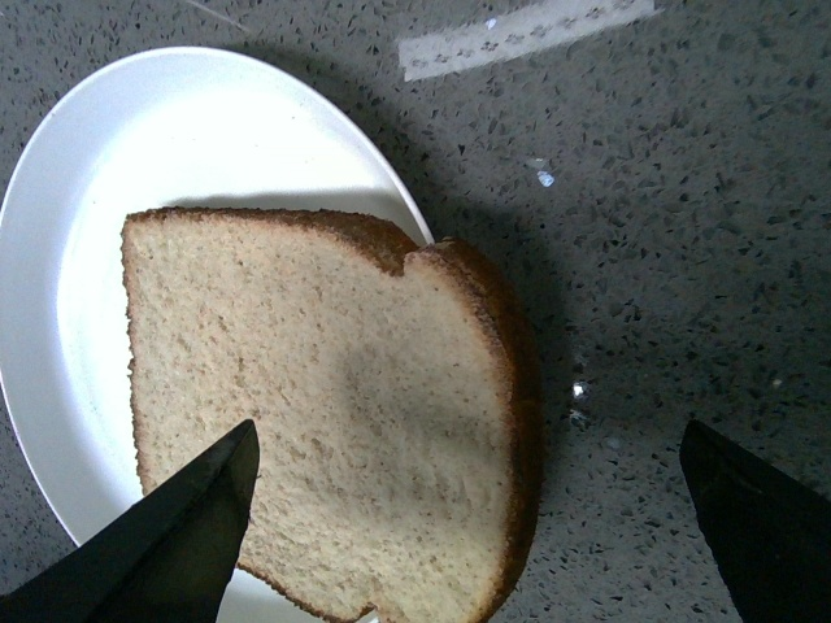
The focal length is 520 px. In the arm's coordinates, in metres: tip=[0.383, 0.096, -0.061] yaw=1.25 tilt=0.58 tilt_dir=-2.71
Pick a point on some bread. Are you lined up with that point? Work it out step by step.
Bread: pixel (377, 356)
Where the gripper would land: (464, 427)
Error right in the picture ≈ -0.022 m
Error up in the picture ≈ 0.012 m
Picture right, in the arm's axes = (cos(yaw), sin(yaw)) = (cos(1.25), sin(1.25)) = (0.315, 0.949)
Picture up, in the arm's axes = (-sin(yaw), cos(yaw)) = (-0.949, 0.315)
Move = error right × picture right + error up × picture up = -0.022 × (0.315, 0.949) + 0.012 × (-0.949, 0.315) = (-0.018, -0.017) m
New position = tip + move = (0.383, 0.096) + (-0.018, -0.017) = (0.365, 0.079) m
Distance to move = √((-0.018)² + (-0.017)²) = 0.025 m
Lined up (within 0.02 m)? 0.025 ≥ 0.02, so no
